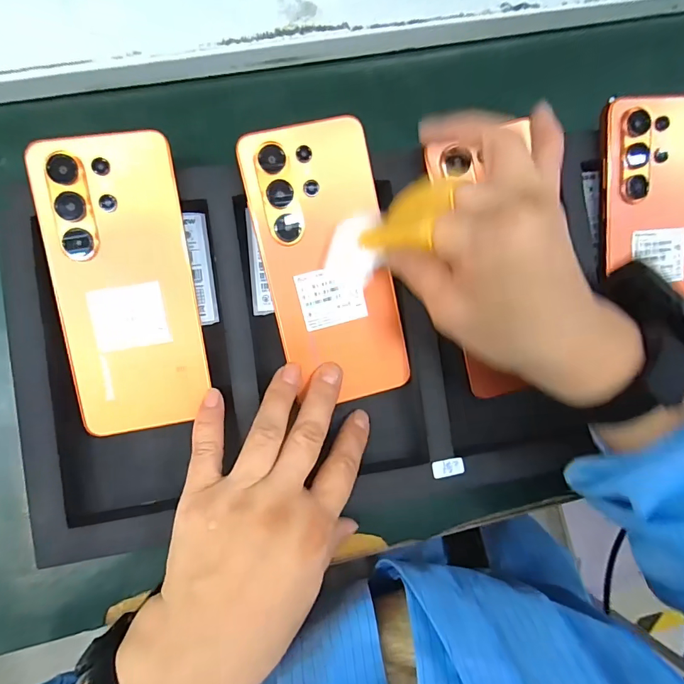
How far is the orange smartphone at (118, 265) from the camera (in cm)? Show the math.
Edges: (92, 135), (146, 429)
Physical size across the view ≈ 17.3 cm
Size in pixels = sqrt((146 - 92)^2 + (429 - 135)^2) = 299 px
Focal length ≈ 420 px
Distance from the camera = focal length * physical size / size in pixels = 420 * 17.3 / 299 = 24.3 cm
